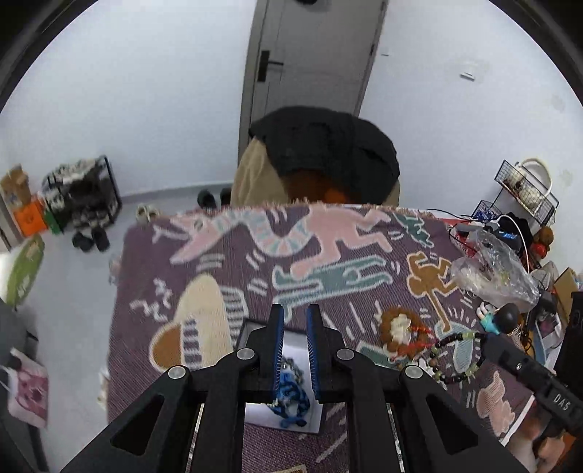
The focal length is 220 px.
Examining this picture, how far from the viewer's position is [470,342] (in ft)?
1.005

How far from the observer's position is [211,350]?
25.3 centimetres

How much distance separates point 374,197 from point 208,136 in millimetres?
1248

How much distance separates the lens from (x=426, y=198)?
102.9 cm

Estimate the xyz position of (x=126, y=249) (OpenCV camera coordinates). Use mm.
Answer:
(-291, -6, 313)

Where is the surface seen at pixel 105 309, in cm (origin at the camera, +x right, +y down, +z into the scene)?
(-104.2, 31.3, 88.8)

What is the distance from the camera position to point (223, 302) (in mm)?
303

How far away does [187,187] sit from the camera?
1.551 metres

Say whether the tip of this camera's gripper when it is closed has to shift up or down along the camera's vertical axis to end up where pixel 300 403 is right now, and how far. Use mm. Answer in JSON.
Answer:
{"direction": "down", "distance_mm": 137}

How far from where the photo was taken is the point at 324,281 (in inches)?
14.07

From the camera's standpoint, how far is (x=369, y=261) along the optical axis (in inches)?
15.93

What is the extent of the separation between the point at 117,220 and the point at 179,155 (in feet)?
2.299

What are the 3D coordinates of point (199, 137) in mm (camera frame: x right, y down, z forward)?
(-648, -797, 1302)

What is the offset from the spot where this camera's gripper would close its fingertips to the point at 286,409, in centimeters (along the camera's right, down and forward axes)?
(-0.8, 14.2, 7.8)

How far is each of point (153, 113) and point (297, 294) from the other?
1.510 metres

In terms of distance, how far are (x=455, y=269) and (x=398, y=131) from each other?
3.660 feet

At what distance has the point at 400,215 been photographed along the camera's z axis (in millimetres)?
505

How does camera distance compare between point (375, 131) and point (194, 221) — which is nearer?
point (194, 221)

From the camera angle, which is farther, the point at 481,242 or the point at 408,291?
the point at 481,242

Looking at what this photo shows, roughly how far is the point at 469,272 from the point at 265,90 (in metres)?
1.473

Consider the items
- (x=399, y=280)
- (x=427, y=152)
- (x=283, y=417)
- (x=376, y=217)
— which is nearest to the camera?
(x=283, y=417)

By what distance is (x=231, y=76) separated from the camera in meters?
1.039

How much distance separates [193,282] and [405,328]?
0.327 m

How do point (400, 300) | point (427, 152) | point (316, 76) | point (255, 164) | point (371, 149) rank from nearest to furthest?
point (400, 300), point (255, 164), point (371, 149), point (427, 152), point (316, 76)

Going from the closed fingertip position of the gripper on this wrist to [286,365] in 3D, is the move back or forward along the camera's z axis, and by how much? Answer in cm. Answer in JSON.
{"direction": "forward", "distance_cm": 12.1}

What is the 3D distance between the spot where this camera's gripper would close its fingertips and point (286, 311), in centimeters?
18.7

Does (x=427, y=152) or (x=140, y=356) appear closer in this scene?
(x=140, y=356)
